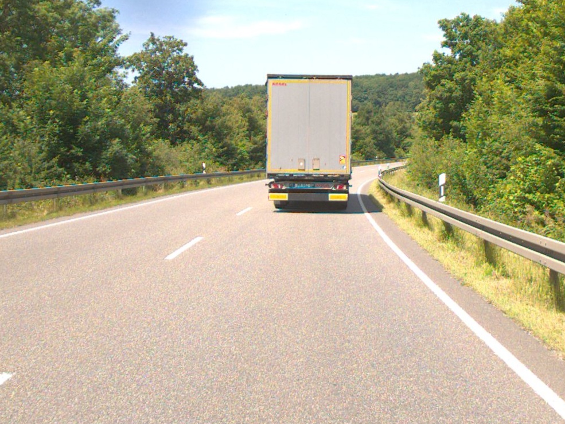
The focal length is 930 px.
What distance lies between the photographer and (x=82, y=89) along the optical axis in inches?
1576

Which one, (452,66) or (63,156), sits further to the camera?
(452,66)

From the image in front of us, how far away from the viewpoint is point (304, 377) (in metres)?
6.72

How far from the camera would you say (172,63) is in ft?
242

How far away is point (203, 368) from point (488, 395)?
6.93 feet

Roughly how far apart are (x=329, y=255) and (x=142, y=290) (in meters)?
5.06

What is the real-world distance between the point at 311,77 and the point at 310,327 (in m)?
18.4

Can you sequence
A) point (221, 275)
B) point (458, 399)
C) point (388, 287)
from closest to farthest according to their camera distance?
point (458, 399)
point (388, 287)
point (221, 275)

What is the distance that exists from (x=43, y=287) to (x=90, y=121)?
29.7m

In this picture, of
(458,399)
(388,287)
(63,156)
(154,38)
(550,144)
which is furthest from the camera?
(154,38)

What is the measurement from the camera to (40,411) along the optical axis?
5843 mm

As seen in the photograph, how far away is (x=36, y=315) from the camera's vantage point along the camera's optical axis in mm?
9276

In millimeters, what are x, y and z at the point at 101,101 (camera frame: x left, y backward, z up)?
(7665, -39387, 4452)

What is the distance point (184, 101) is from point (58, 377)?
73250 millimetres

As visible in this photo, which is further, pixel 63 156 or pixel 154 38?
pixel 154 38

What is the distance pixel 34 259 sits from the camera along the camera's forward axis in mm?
14408

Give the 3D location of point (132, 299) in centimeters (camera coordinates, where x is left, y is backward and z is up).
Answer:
(165, -1040, -92)

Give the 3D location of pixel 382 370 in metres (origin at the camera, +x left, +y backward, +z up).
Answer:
(-0.74, -6.96, -1.13)

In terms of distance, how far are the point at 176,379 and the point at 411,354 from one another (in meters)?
2.00

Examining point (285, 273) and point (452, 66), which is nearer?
point (285, 273)

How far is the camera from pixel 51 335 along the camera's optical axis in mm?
8234

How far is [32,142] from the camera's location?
39389mm

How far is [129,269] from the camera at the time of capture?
43.1ft
